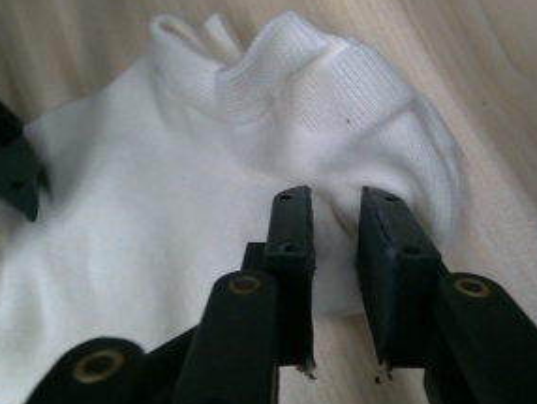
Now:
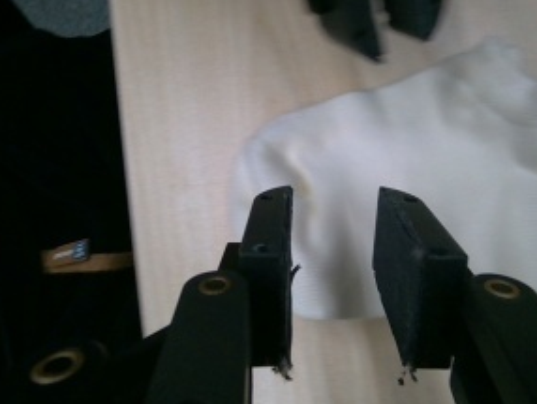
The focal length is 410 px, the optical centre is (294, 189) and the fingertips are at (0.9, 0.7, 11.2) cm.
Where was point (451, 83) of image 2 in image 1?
[156, 80]
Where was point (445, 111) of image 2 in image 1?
[162, 115]
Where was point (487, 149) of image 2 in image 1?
[210, 155]
